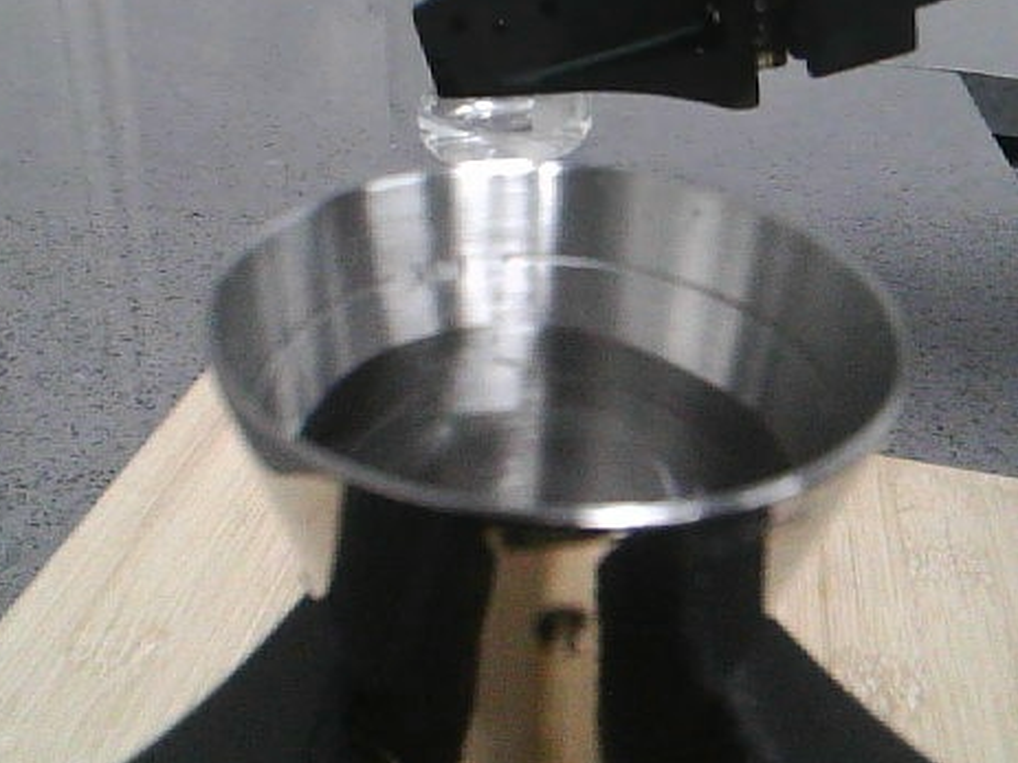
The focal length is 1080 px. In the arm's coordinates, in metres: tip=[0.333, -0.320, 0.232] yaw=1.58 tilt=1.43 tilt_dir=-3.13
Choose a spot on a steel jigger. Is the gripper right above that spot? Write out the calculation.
Steel jigger: at (561, 456)
Where the gripper would land: (525, 589)
Offset right in the image ≈ 0.002 m
Offset up in the image ≈ -0.008 m, after correcting for the viewing angle (in raw pixels, the point is above the landing spot)
Image right, in the arm's axes = (cos(yaw), sin(yaw)) = (cos(1.58), sin(1.58)) = (-0.009, 1.000)
Image up, in the arm's axes = (-sin(yaw), cos(yaw)) = (-1.000, -0.009)
Move = offset right · image right + offset up · image up = 0.002 · (-0.009, 1.000) + (-0.008) · (-1.000, -0.009) = (0.008, 0.002) m
Goal = tip + move = (0.333, -0.320) + (0.008, 0.002) = (0.341, -0.318) m
Length of the move = √(0.008² + 0.002²) = 0.008 m
Lined up (within 0.02 m)? 0.008 < 0.02, so yes
